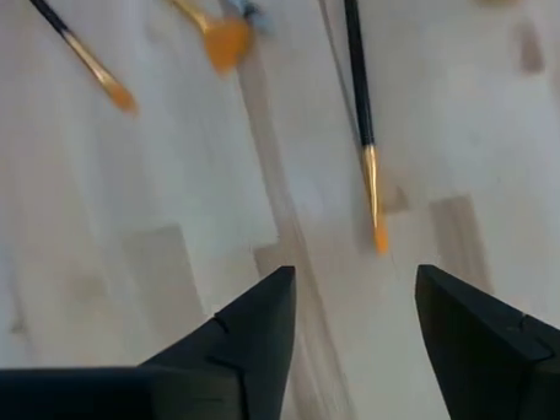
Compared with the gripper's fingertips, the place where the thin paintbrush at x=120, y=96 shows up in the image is higher.
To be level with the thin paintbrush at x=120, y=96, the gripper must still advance 9.7 cm.
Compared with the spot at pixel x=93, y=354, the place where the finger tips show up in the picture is higher.
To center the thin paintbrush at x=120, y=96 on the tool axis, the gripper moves 10.7 cm to the left and 4.4 cm up.
